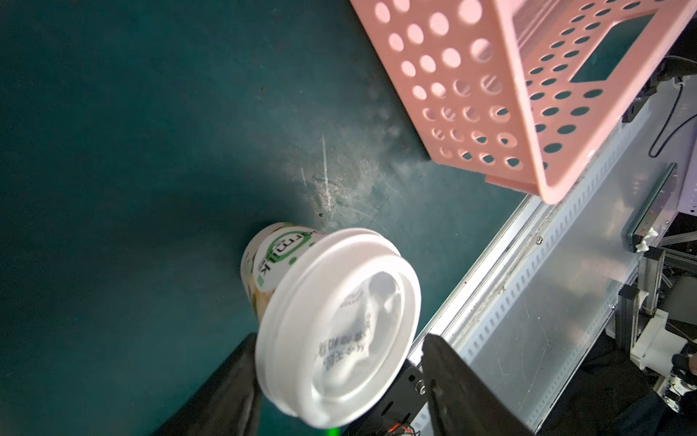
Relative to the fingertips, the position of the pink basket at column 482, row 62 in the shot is higher.
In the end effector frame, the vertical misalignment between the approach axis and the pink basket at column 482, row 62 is 0.094 meters up.
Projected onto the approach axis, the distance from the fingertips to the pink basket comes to 0.049 meters.
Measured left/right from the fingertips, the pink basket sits 0.055 meters to the right.
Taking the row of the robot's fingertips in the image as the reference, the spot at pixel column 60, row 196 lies above it.
